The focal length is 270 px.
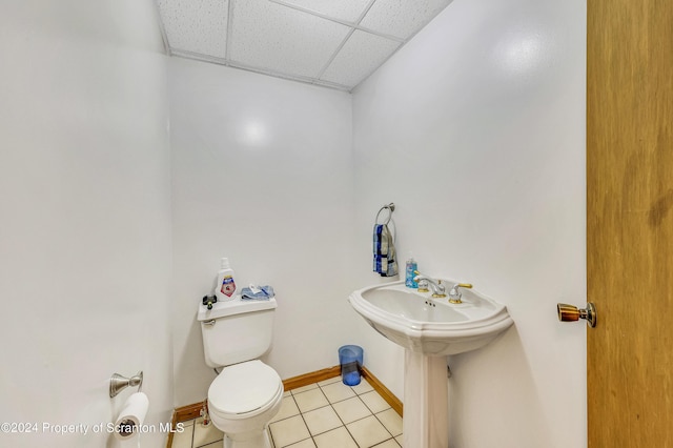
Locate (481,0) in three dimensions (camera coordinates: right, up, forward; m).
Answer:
(0.64, 0.98, 1.19)

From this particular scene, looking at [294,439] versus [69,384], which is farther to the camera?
[294,439]

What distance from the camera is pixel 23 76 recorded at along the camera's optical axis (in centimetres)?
42

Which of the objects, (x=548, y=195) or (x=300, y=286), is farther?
(x=300, y=286)

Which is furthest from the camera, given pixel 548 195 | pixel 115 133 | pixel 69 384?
pixel 548 195

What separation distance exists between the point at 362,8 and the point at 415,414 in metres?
1.99

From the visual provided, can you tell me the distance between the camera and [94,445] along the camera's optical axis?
591 mm

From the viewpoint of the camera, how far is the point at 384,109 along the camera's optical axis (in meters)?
1.85

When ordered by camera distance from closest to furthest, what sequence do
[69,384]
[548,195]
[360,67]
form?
[69,384], [548,195], [360,67]

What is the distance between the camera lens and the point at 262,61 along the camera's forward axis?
1.81 metres

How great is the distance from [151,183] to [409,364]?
57.2 inches

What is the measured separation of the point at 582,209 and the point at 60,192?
135cm

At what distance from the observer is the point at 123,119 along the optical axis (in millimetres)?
856

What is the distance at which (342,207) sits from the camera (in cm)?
221

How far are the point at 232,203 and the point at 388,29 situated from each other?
1.43m

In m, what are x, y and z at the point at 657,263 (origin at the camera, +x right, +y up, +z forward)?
(0.53, -0.07, 0.45)

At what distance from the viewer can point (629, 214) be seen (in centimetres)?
51

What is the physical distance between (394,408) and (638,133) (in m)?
1.89

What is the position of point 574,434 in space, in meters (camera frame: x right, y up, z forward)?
(0.78, -0.69, 0.89)

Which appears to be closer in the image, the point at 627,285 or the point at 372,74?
the point at 627,285

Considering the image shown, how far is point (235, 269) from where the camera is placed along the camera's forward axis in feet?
6.14

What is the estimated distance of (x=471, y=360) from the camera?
4.10 feet

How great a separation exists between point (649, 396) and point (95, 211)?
1.17m
